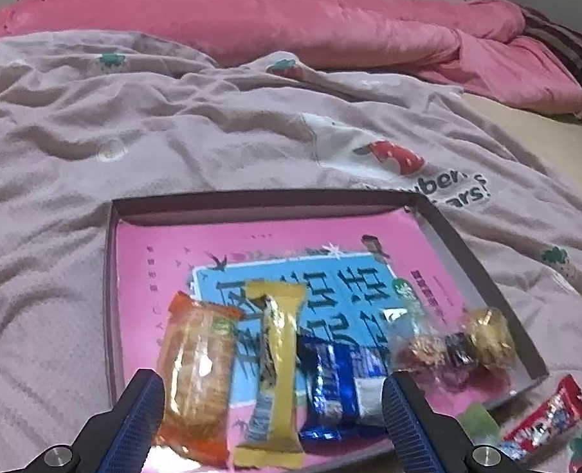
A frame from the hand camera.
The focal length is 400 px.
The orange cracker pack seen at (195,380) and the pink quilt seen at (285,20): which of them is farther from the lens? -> The pink quilt is more distant.
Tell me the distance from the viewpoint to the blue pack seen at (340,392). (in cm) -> 21.3 centimetres or so.
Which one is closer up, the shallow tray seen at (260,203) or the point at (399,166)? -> The shallow tray seen at (260,203) sits closer.
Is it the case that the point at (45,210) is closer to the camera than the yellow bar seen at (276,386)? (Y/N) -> N
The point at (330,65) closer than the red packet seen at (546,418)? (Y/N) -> N
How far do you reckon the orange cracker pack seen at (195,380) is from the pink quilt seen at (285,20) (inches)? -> Around 27.5 inches.
